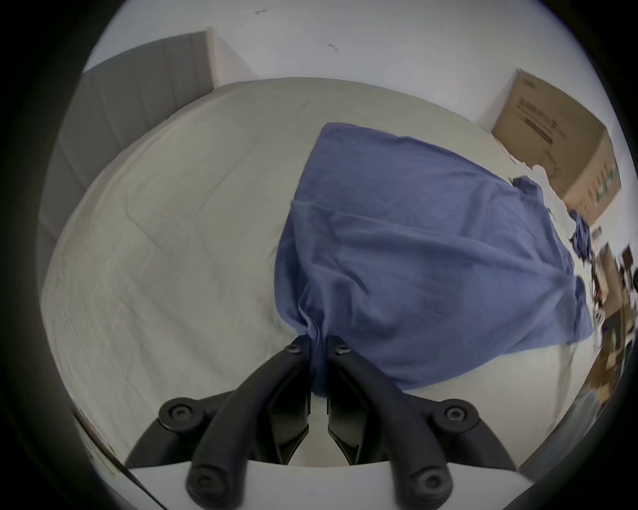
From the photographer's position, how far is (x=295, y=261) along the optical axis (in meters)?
0.142

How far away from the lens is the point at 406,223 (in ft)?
0.575

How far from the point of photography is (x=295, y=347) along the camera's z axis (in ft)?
0.298

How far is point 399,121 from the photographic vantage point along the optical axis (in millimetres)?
342

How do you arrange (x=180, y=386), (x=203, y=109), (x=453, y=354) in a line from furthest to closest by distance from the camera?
(x=203, y=109), (x=453, y=354), (x=180, y=386)

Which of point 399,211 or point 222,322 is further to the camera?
point 399,211

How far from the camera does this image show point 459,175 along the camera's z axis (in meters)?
0.229

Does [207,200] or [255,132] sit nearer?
[207,200]

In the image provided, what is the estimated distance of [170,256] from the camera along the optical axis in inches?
5.53

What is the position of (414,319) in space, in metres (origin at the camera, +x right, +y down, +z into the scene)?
(0.074, 0.050, 0.131)

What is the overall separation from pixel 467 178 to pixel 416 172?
0.107 metres

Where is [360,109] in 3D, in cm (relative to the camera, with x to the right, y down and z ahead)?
(9.7, -35.1, 35.5)

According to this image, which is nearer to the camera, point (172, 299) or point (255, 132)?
point (172, 299)

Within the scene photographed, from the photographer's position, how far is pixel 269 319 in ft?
0.409

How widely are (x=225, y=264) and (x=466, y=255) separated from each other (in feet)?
0.716

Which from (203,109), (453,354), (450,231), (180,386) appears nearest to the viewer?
(180,386)

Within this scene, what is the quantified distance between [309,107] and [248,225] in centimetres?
34.7

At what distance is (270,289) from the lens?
13.6cm

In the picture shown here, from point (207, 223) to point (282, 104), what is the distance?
373 mm

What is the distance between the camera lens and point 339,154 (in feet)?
0.745

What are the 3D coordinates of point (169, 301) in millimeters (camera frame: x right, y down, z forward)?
(-124, 38, 121)

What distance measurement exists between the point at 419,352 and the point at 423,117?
0.617 m

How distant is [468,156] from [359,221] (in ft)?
1.321
